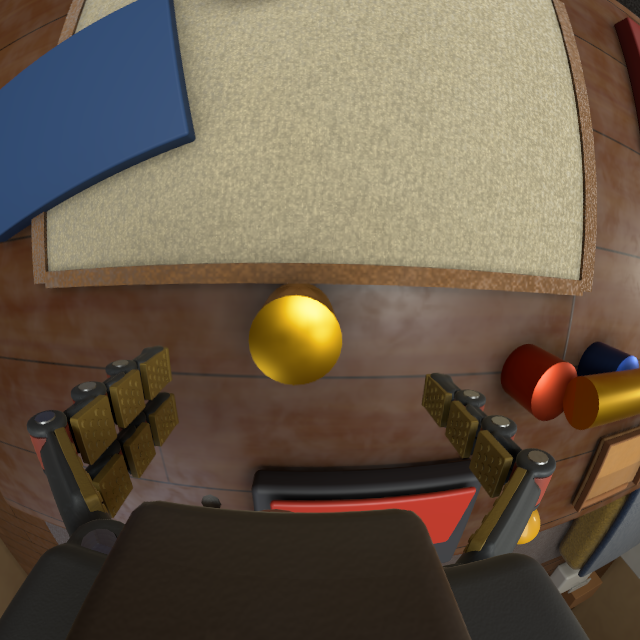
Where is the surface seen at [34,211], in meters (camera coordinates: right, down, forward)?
(-0.270, -0.102, 0.217)

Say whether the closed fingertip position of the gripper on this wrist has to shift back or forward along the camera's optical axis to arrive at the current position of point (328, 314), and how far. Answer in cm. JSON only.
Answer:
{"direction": "forward", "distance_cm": 4.0}

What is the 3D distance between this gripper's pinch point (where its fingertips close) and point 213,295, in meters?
0.144

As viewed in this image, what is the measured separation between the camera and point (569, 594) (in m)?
1.606

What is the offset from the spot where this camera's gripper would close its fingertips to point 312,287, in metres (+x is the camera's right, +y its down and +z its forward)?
(0.005, -0.061, 0.091)

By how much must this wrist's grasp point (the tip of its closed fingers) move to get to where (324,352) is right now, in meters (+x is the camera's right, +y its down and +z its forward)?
(0.014, -0.015, 0.043)

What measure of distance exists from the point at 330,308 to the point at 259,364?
60 millimetres

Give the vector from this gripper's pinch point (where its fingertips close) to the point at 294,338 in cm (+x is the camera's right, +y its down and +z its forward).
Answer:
(-0.4, -2.4, 3.9)

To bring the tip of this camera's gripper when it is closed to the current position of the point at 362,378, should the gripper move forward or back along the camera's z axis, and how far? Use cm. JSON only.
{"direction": "forward", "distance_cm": 12.9}

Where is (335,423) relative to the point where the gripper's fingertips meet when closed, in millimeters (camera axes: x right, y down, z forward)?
(26, 63, 138)

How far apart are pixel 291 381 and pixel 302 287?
70mm

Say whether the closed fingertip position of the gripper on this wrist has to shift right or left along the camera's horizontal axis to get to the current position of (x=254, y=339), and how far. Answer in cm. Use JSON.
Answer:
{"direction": "left", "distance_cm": 3.0}

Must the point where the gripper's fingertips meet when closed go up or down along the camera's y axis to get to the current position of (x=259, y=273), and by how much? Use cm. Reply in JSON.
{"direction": "up", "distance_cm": 7.2}

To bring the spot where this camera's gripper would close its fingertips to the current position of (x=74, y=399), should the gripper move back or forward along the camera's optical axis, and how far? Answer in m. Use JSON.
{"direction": "back", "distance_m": 0.070}

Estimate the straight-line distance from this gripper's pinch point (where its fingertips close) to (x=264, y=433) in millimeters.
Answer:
163

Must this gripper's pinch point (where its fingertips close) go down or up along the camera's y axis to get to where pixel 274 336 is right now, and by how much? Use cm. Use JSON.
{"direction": "up", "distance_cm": 2.6}

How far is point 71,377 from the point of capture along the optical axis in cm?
28.3

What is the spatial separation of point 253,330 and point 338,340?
2.13 inches

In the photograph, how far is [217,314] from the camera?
27.4 cm

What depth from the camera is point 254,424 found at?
11.83 inches
